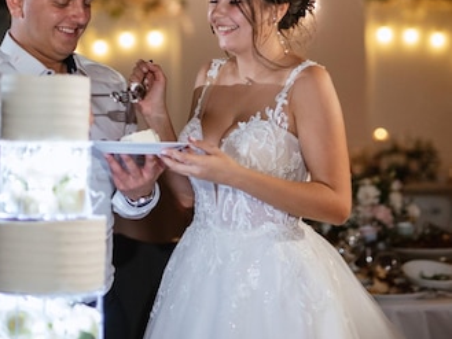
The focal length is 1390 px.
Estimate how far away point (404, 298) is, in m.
4.322
